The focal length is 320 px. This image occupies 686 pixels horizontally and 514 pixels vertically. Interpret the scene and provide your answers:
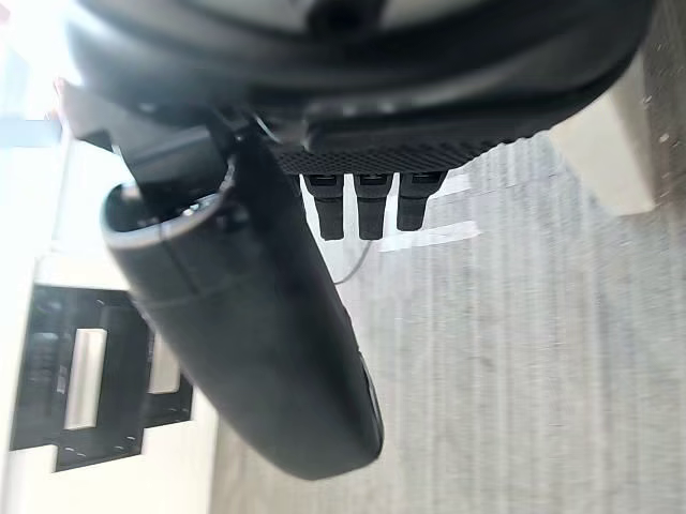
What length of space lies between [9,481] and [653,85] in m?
1.972

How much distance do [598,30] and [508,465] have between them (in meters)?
0.782

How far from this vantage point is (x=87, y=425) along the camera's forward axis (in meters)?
0.964

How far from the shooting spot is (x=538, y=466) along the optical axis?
59.2 cm

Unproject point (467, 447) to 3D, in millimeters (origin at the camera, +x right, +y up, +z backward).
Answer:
(262, -398, -692)

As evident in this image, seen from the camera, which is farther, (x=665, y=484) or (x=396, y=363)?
(x=396, y=363)

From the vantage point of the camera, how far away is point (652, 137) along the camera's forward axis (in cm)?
52.3

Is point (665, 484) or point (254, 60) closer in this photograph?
point (254, 60)

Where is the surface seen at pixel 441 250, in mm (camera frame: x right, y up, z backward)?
(238, 31, -807)

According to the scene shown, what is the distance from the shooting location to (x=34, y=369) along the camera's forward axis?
1.081m

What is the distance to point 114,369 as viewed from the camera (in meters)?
1.024

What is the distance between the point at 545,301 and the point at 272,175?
0.697 m

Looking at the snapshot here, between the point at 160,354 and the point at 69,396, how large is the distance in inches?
11.01

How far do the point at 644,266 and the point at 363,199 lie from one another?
1.975 ft

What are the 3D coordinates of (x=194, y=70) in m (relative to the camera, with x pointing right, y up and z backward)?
(-0.021, 0.026, -0.044)

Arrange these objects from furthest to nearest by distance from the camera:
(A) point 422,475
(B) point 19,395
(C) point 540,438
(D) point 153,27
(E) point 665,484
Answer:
(B) point 19,395 > (A) point 422,475 > (C) point 540,438 > (E) point 665,484 > (D) point 153,27

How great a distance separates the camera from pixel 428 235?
0.841 m

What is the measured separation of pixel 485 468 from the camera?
2.171 feet

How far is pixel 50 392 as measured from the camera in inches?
43.08

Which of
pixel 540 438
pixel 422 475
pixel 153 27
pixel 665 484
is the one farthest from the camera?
pixel 422 475

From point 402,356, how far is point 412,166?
2.662 feet

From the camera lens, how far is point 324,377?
0.201 feet

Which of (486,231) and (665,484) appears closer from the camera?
(665,484)
